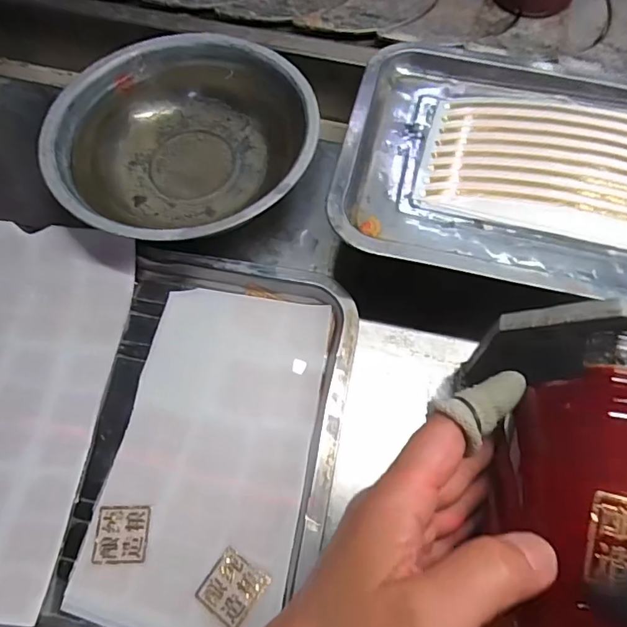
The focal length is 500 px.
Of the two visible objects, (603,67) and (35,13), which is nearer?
(603,67)

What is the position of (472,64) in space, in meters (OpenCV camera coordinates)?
(0.132, -0.206, 0.411)

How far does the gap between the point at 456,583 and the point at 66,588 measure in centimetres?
24.4

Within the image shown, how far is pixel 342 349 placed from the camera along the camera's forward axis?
33.5 cm

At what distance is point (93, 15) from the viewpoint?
0.45 m

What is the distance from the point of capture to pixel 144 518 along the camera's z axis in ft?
1.02

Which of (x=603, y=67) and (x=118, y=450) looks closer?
(x=118, y=450)

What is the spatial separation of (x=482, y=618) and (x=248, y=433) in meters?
0.20

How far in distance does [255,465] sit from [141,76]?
0.34 metres

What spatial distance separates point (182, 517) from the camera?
1.004ft

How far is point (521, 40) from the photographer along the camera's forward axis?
448 mm

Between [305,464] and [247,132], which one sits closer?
[305,464]

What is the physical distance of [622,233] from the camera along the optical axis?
338 millimetres

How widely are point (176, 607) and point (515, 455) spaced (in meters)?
0.21

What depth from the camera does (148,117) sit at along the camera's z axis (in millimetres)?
433

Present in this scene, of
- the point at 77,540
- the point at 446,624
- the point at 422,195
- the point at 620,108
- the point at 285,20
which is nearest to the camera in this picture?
the point at 446,624

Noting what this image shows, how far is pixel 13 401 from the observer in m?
0.34

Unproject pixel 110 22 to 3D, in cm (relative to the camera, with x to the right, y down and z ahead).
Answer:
(-18.6, -26.7, 45.5)

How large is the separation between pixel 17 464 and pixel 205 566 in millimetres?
143

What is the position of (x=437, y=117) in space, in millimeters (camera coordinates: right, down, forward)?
(96, -152, 384)

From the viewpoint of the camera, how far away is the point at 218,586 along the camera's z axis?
286 mm

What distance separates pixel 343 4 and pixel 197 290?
0.32 metres

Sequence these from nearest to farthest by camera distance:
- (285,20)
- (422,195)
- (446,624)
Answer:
(446,624) < (422,195) < (285,20)
